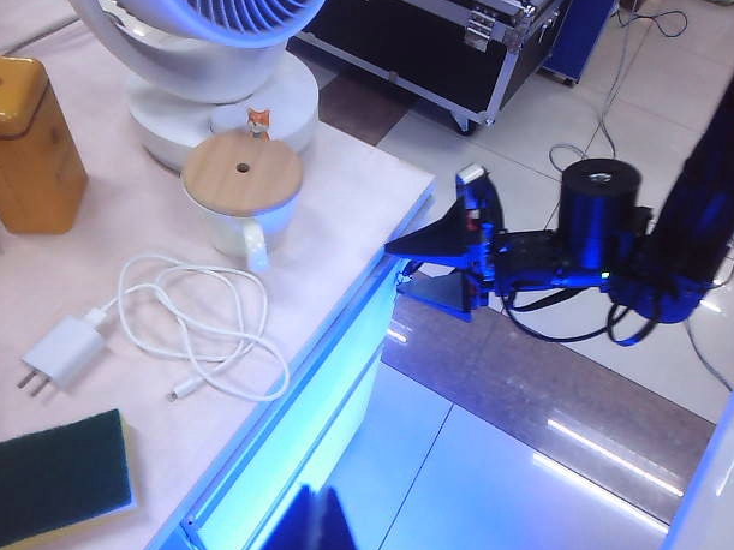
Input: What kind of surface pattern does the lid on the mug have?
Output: It has a light wood-grain look.
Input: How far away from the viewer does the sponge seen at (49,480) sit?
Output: About 14.3 in.
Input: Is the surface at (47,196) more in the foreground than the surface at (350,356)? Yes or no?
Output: yes
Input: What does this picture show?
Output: It shows a black robotic arm next to a table with household items such as a fan, a mug, a charger and a sponge.
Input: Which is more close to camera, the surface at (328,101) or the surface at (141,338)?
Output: The closer one is the surface at (141,338).
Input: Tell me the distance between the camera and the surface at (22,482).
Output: About 14.2 in.
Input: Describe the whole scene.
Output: A pale table holds several everyday items, including a white fan, a lidded mug, a yellow-orange container, a charger with a cable and a sponge. A black robotic arm with a gripper reaches in from the right beside the table's edge. Blue light glows along the side of the table, and black cases and loose cables are on the tiled floor behind.
